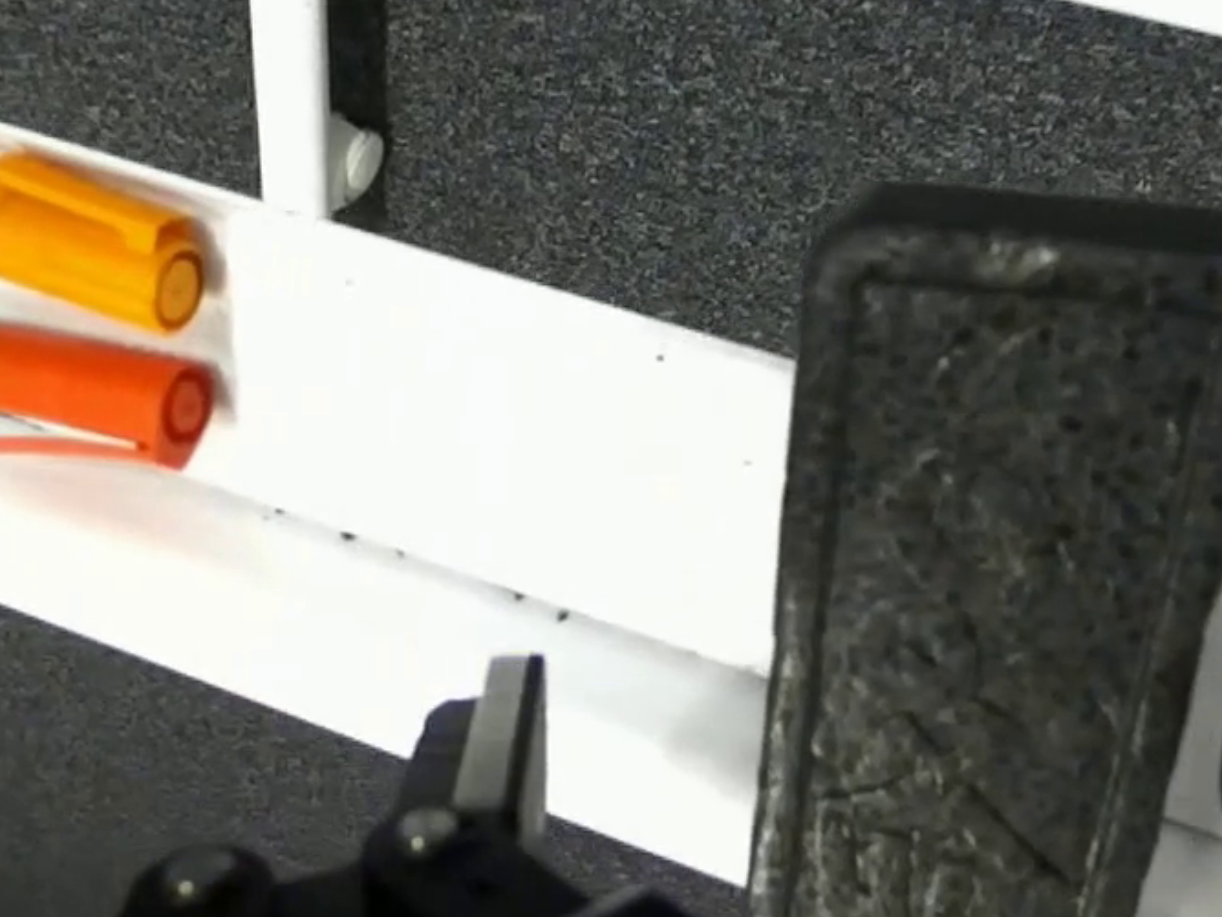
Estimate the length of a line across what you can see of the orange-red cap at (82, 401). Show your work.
Actual size ≈ 2.1 cm
Endpoints: (77, 454), (89, 339)
Size in the image = √((89 − 77)² + (454 − 339)²) = 116 px
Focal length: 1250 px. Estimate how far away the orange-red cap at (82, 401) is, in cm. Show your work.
Depth = focal length × actual size / size in the image = 1250 × 2.1 / 116 = 22.6 cm
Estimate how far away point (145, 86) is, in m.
1.135
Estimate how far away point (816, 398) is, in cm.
14.1
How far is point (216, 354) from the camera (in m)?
0.217
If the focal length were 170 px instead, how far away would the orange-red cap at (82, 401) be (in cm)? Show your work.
Depth = focal length × actual size / size in the image = 170 × 2.1 / 116 = 3.1 cm
